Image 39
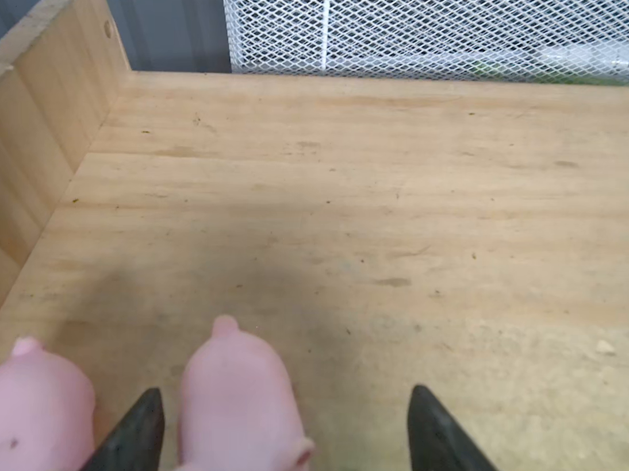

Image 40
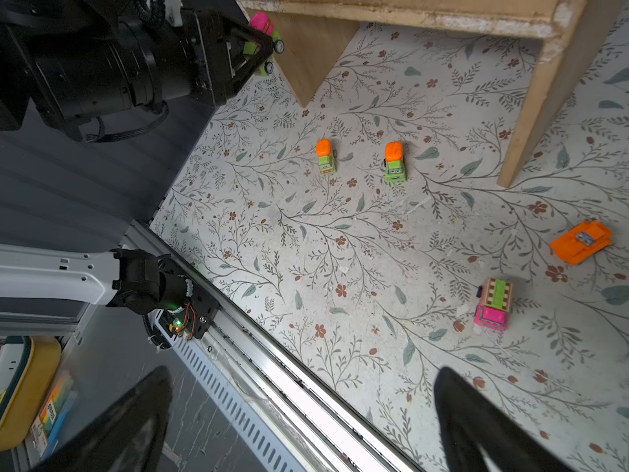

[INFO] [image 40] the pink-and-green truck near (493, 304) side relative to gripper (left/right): Right.
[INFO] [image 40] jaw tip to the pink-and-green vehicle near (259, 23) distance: 31.9 centimetres.
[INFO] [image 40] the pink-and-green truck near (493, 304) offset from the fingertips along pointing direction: 15.7 centimetres.
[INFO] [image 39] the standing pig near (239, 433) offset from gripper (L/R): 1.0 centimetres left.
